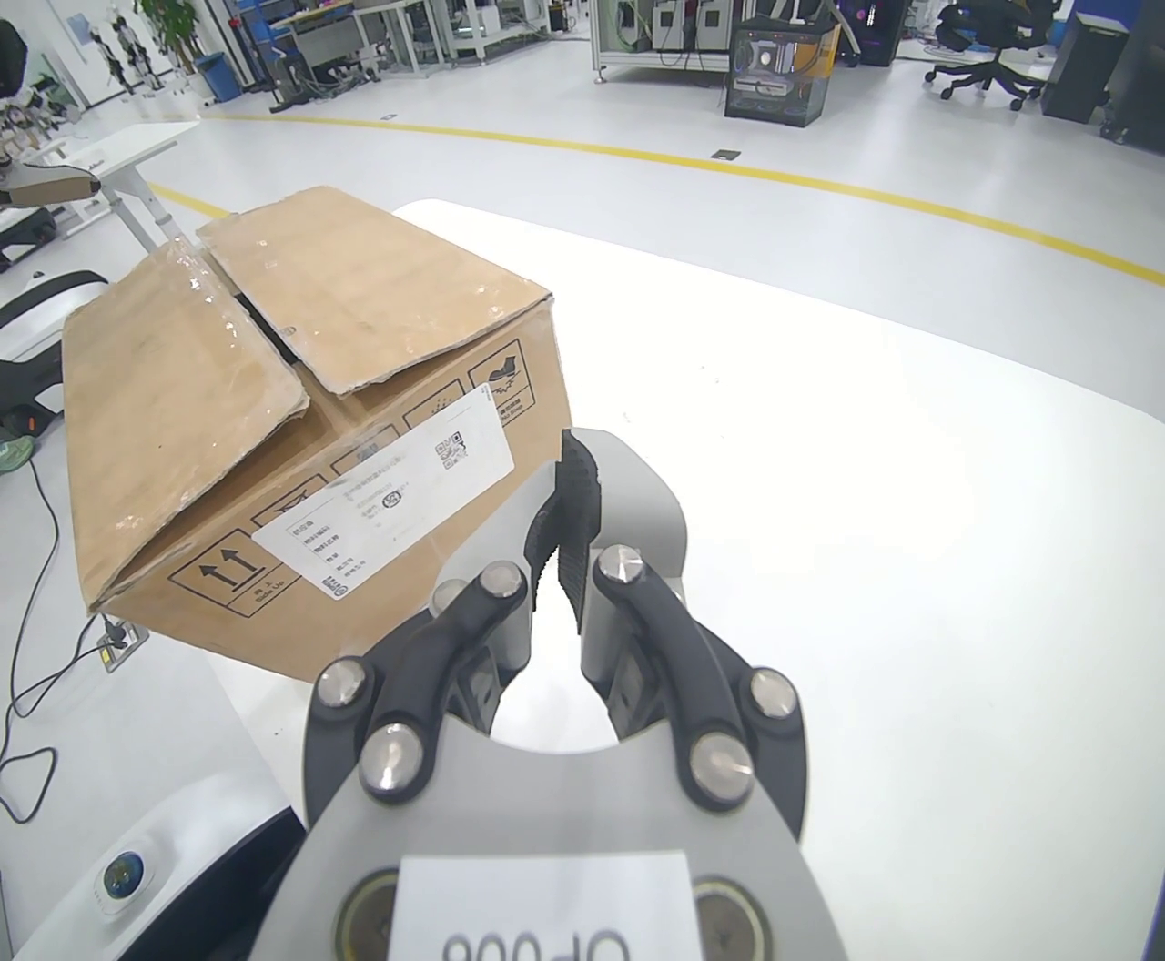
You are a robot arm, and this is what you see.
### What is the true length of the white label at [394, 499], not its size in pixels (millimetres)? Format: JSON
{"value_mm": 126}

